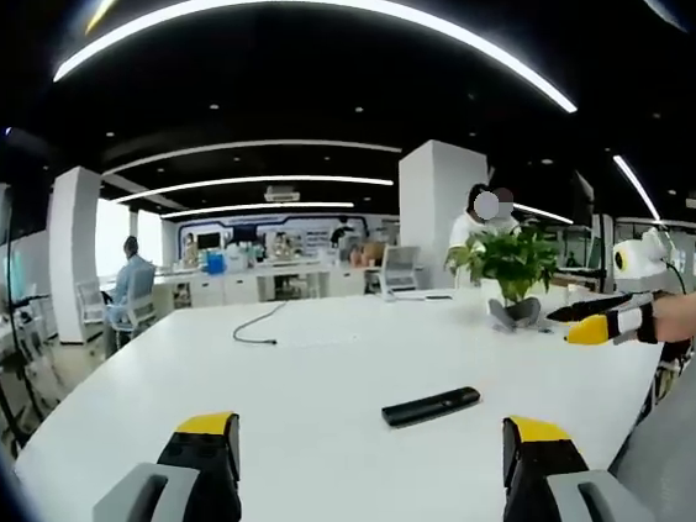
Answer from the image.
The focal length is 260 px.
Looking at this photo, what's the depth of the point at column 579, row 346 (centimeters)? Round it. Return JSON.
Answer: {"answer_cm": 43}
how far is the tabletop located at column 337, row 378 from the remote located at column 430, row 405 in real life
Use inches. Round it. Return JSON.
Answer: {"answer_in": 7}
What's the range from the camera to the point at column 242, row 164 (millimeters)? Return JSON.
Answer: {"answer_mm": 3983}
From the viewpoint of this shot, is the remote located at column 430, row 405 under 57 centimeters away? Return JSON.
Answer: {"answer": true}
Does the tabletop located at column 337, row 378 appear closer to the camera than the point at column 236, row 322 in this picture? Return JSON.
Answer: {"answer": true}
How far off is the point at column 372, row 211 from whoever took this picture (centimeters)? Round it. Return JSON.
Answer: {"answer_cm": 513}
